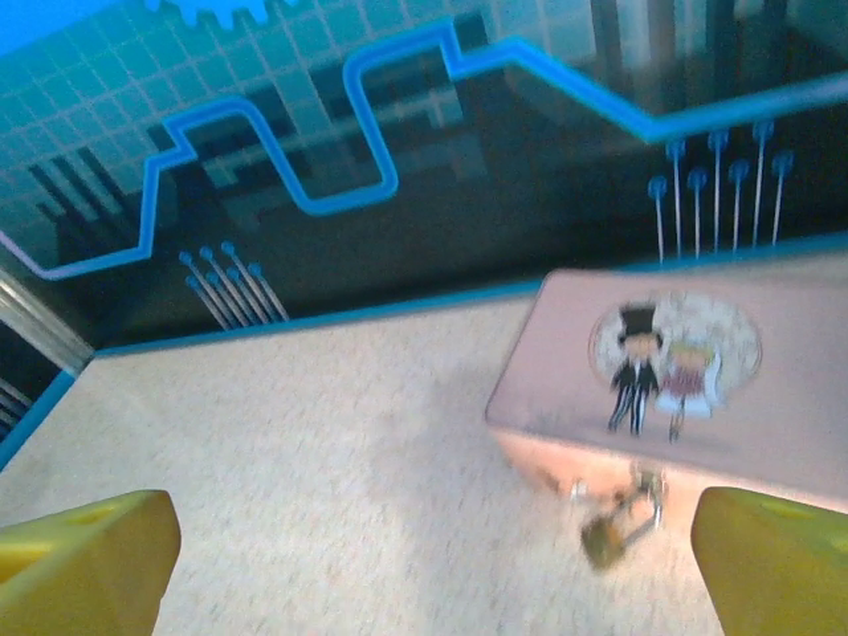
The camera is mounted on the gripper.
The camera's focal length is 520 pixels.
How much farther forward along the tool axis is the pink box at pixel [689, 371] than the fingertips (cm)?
24.3
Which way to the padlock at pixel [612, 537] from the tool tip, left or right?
right
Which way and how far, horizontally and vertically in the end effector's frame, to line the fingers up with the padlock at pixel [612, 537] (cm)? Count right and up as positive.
(+12.9, -22.2)
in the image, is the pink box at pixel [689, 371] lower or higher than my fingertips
higher
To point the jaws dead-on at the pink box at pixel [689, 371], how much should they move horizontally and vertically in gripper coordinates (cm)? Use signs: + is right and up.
(+18.3, -11.9)
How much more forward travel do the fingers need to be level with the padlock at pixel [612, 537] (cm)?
19.0
